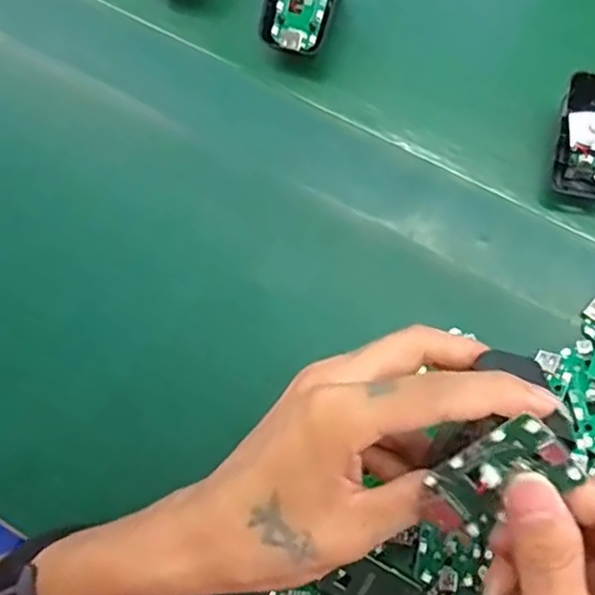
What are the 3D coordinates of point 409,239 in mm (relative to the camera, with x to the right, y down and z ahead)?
(67, -34, 375)

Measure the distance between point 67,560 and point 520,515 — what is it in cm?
18.2

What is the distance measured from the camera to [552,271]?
356 mm

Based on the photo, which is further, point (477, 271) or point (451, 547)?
point (477, 271)

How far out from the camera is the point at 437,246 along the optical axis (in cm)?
37.0

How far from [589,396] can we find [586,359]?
0.021 m

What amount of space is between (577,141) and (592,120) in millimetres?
15

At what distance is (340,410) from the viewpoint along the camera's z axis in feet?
0.771

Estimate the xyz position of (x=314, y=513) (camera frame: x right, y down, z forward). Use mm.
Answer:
(8, 80, 245)

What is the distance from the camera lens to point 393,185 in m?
0.402

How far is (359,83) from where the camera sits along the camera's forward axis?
42.1cm

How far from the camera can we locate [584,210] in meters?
0.386

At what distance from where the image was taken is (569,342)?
1.130 ft

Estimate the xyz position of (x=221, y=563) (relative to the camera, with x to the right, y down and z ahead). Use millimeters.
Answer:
(-26, 98, 250)

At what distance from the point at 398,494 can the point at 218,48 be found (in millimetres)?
318

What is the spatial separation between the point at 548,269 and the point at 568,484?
16.7 centimetres

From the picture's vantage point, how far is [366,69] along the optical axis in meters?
0.423

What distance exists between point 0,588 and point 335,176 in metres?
0.279

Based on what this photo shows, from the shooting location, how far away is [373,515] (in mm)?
252
